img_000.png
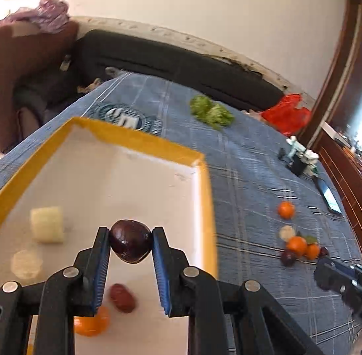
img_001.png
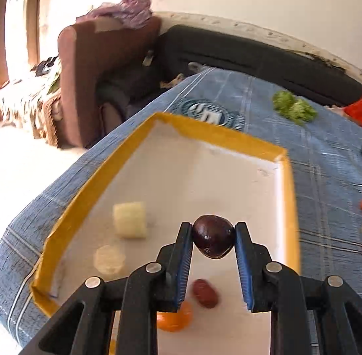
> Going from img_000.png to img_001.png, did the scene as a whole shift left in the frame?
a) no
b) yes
a) no
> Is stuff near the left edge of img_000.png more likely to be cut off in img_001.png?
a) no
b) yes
a) no
